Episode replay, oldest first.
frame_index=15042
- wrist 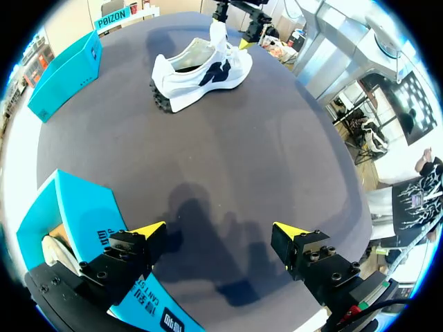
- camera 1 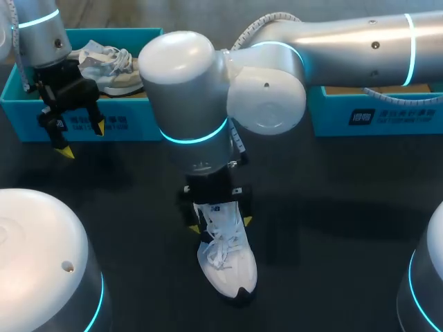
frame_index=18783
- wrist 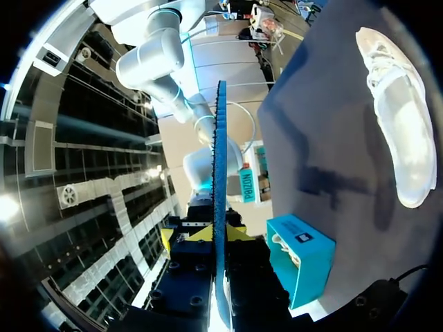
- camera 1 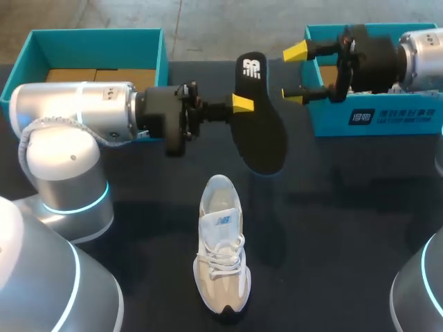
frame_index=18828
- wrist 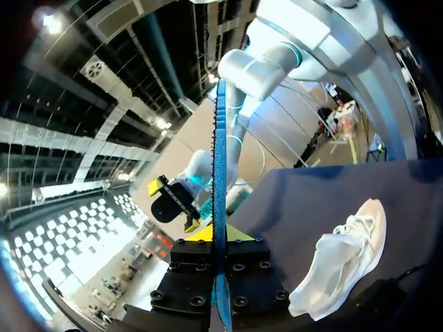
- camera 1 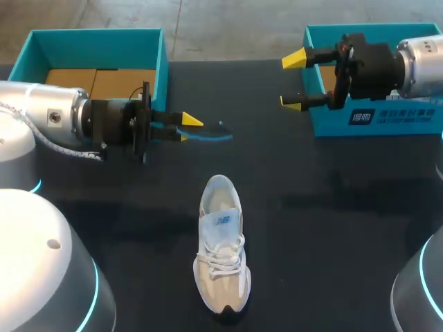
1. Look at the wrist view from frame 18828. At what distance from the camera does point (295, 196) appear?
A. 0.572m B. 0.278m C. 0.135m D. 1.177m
A
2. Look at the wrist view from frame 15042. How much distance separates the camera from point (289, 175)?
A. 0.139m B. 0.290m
B
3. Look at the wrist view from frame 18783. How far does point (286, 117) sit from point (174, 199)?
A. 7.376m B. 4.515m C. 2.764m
A
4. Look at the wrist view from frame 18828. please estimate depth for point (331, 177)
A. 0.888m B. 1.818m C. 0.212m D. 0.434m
D
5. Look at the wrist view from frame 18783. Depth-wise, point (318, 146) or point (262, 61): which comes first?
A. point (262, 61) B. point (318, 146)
B
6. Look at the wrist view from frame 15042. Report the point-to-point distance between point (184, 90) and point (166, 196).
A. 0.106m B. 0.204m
B
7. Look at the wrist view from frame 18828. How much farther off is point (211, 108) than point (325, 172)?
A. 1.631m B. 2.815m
A
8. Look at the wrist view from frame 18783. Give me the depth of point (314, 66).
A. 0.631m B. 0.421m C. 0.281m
C
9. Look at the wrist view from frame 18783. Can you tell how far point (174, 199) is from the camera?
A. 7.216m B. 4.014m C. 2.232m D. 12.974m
A
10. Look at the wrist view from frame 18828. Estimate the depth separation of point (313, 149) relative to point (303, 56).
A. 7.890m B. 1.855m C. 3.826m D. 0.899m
B
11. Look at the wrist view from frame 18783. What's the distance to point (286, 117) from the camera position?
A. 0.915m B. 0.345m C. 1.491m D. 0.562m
D
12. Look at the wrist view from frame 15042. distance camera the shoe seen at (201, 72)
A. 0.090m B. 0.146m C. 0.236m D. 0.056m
C
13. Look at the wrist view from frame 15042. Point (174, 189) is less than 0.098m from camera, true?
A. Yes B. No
B
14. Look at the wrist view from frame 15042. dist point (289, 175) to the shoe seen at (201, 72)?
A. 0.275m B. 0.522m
A
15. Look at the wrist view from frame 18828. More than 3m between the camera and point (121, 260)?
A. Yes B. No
A
